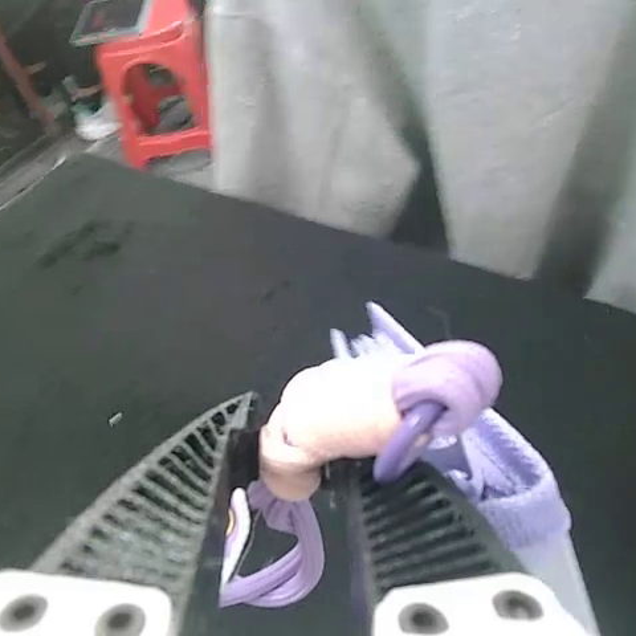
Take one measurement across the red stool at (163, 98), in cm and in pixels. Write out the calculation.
True span: about 39.6 cm
Edges: (144, 28), (179, 152)
Span in the image = sqrt((179 - 144)^2 + (152 - 28)^2) = 129 px
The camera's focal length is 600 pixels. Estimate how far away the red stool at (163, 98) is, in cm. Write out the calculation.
Distance = focal length * true span / span in the image = 600 * 39.6 / 129 = 184.2 cm
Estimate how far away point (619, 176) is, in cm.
60.6
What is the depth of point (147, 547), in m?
0.089
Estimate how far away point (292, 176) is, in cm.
67.1
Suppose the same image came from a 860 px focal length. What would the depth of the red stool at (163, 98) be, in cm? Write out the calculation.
Distance = focal length * true span / span in the image = 860 * 39.6 / 129 = 264.0 cm
